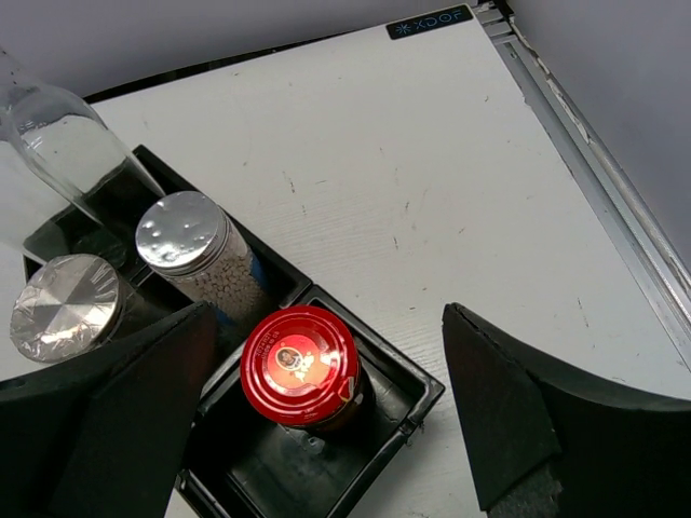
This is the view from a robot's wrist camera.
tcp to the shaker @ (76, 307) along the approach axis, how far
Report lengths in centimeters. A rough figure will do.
5 cm
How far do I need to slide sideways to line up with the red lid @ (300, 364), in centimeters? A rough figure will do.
2 cm left
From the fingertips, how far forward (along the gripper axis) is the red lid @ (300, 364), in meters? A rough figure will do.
0.02 m
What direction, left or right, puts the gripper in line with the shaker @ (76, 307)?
left
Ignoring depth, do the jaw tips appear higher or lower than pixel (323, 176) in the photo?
lower
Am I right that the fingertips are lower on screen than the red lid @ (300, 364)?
no
